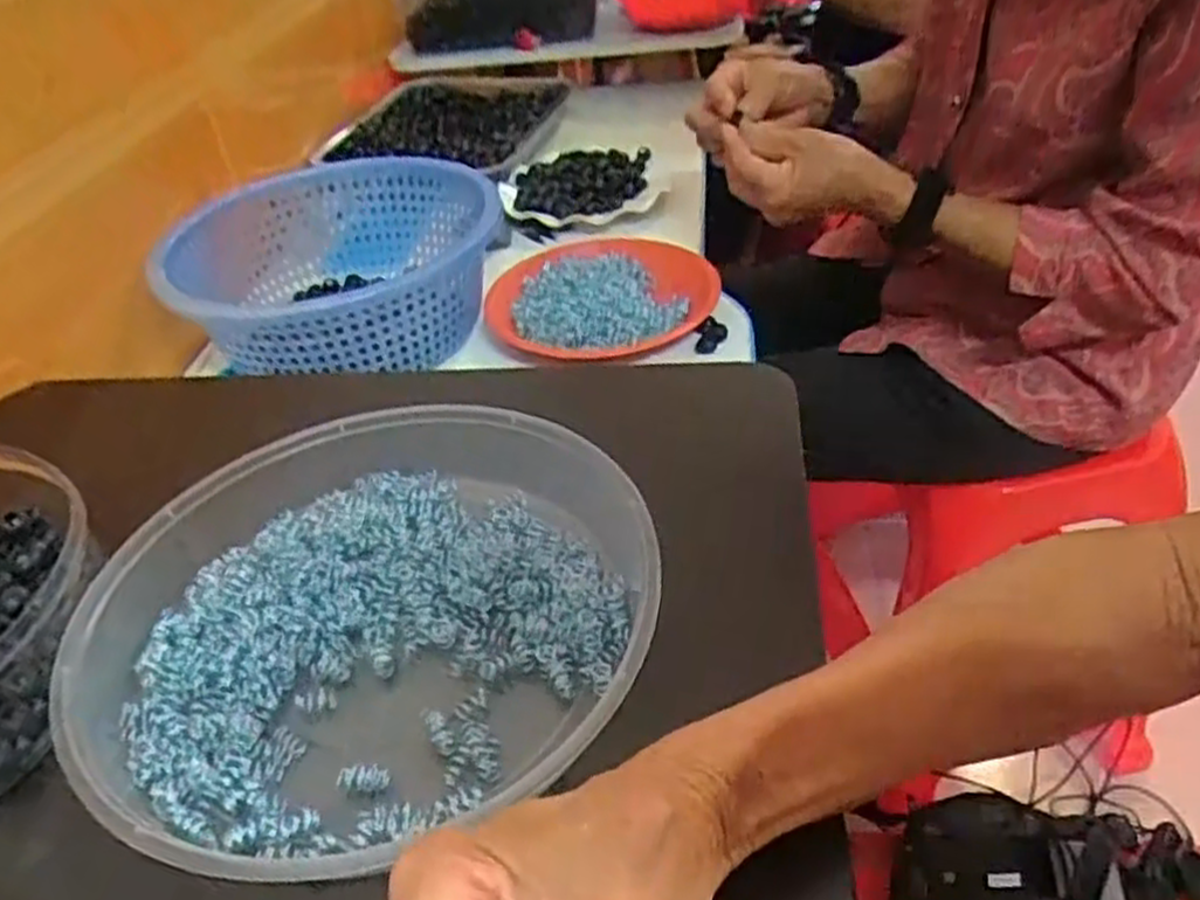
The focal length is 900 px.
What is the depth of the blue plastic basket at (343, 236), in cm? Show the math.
Edges: (146, 265), (485, 258)
Physical span ≈ 28.5 cm
Apparent span = √((485 − 146)² + (265 − 258)²) = 339 px
Distance = focal length × physical span ÷ apparent span = 900 × 28.5 ÷ 339 = 75.7 cm
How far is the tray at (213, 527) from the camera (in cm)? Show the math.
Edges: (61, 639), (654, 635)
Physical span ≈ 25.0 cm
Apparent span = √((654 − 61)² + (639 − 635)²) = 593 px
Distance = focal length × physical span ÷ apparent span = 900 × 25.0 ÷ 593 = 37.9 cm
